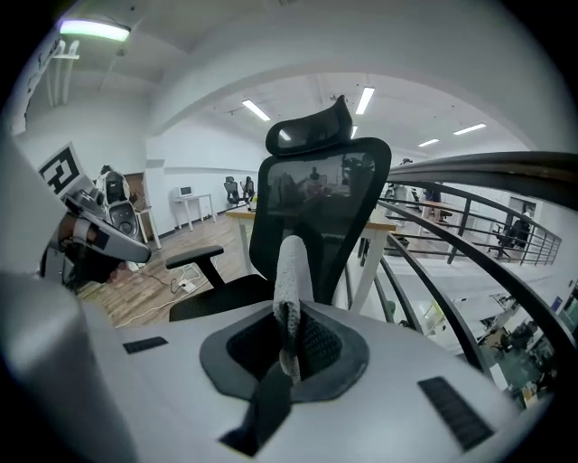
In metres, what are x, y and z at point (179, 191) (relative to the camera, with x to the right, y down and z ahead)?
(-2.484, -0.955, 2.485)

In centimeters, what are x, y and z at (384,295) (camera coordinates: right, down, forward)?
(60.4, 39.4, 72.8)

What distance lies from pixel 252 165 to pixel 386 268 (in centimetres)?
577.0

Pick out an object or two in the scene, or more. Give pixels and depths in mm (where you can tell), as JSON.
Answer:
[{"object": "cloth", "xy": [291, 267]}, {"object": "backrest", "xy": [316, 209], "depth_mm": 382}]

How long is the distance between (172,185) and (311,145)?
357.5cm

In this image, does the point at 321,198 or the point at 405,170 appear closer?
the point at 321,198

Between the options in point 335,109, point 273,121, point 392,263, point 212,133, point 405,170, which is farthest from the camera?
point 273,121

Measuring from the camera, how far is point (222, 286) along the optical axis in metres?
0.57

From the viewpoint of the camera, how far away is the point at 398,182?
603mm

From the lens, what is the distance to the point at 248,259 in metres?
0.83

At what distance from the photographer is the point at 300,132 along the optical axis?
0.41 m

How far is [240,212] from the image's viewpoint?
68.2 cm

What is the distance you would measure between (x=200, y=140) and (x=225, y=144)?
929mm

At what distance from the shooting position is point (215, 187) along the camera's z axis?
3.77 m

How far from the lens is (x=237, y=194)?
13.962 ft

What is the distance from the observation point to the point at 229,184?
13.081 ft

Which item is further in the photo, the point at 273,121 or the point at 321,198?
the point at 273,121

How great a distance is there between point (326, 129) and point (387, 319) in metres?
0.90
